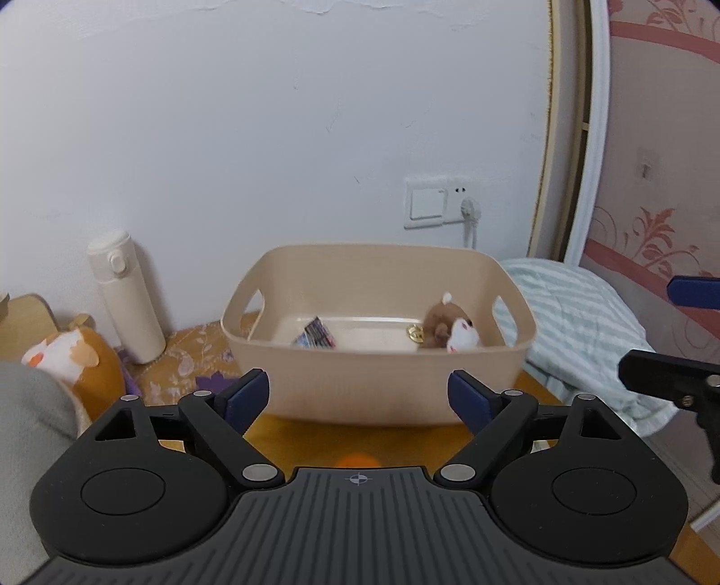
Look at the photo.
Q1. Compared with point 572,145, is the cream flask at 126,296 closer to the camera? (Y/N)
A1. Y

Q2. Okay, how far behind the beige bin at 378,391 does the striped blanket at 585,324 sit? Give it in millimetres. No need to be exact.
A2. 139 mm

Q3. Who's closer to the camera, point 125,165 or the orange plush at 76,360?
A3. the orange plush at 76,360

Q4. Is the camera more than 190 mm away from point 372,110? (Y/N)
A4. Y

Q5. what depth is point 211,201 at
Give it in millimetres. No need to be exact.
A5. 404 mm

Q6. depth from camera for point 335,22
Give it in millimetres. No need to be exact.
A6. 345 mm

